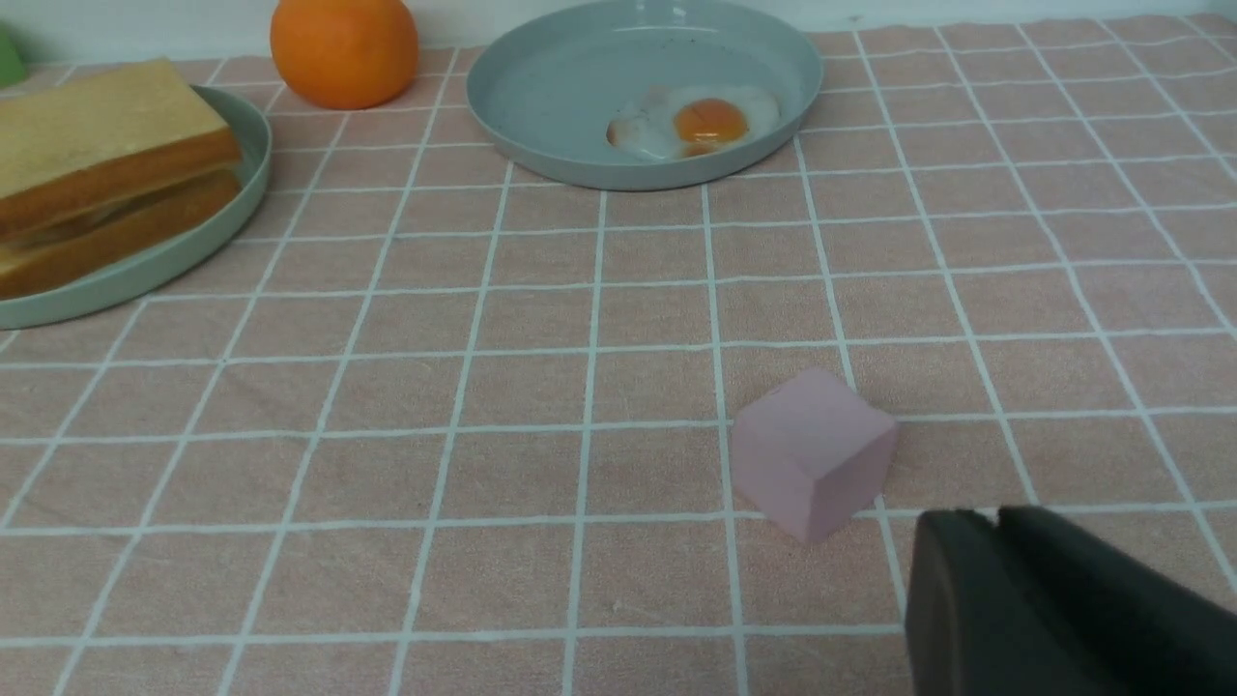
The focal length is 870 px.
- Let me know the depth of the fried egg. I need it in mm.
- about 446 millimetres
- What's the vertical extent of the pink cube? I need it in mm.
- about 38 millimetres
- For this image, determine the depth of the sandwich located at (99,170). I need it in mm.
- about 347 millimetres
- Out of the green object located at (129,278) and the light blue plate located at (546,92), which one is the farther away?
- the light blue plate
